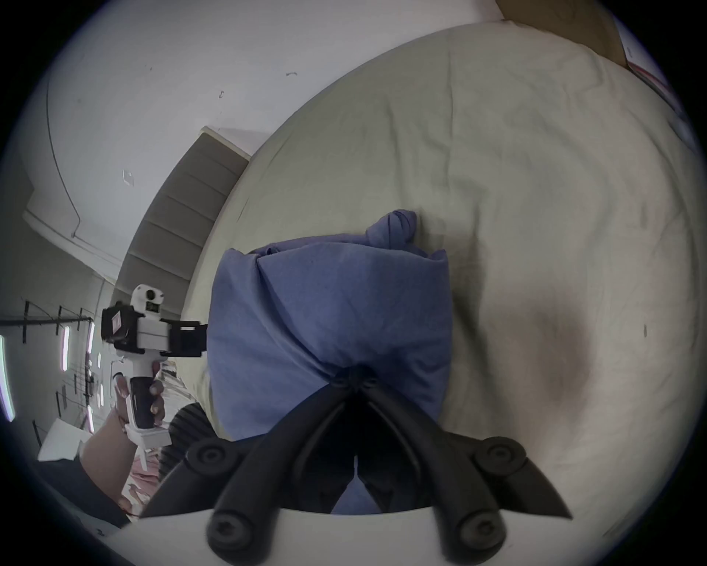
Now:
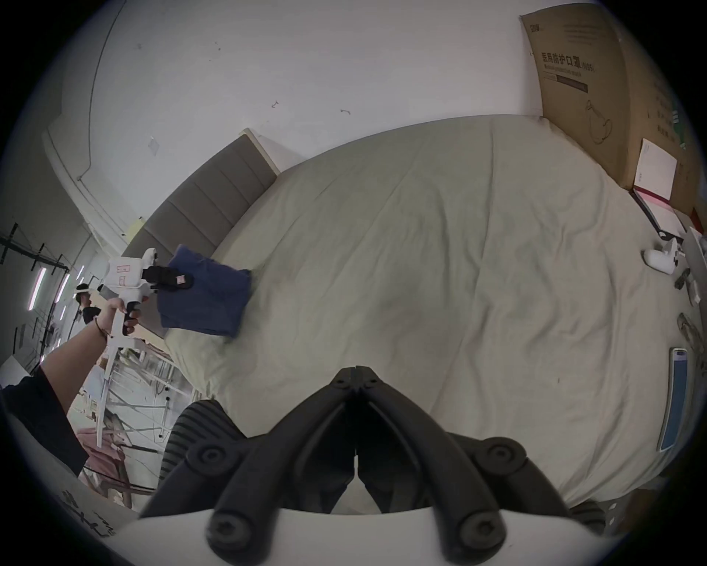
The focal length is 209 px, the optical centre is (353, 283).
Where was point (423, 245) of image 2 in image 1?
[367, 153]
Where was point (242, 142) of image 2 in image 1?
[204, 141]
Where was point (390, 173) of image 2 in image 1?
[338, 105]
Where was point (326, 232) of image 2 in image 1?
[274, 190]
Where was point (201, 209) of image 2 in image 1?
[179, 217]
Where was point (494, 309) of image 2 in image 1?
[492, 200]
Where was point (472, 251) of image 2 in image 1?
[435, 134]
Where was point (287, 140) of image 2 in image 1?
[246, 123]
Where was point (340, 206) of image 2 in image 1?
[289, 158]
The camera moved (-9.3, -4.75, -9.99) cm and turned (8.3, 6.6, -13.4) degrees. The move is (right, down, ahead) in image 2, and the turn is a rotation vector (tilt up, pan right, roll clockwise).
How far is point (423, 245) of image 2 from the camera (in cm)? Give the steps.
Same point in image 1: (367, 153)
Lens distortion: too large to triangulate
Estimated depth ≈ 32.2 cm
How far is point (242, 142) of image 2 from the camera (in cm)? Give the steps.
Same point in image 1: (204, 141)
Lens distortion: too large to triangulate
Estimated depth ≈ 91.7 cm
